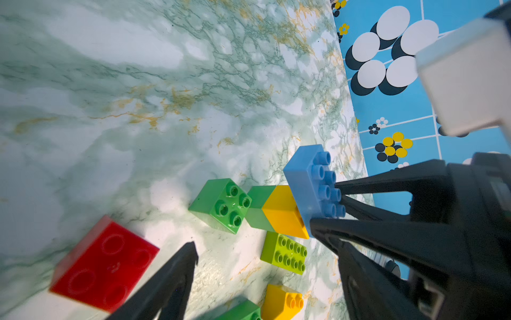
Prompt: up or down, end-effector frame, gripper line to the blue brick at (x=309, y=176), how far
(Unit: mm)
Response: Up by 23 mm.

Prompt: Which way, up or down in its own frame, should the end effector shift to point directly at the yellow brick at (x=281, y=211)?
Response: Down.

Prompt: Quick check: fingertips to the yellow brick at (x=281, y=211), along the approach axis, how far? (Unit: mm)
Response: Approx. 53 mm.

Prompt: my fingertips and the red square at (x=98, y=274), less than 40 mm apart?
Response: No.

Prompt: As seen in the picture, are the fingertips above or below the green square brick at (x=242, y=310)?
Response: Above.

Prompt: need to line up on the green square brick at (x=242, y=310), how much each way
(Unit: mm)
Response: Left by 21 mm, down by 121 mm.

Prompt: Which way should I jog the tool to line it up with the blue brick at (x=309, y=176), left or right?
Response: Right.

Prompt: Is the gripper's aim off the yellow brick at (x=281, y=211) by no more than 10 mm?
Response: No.

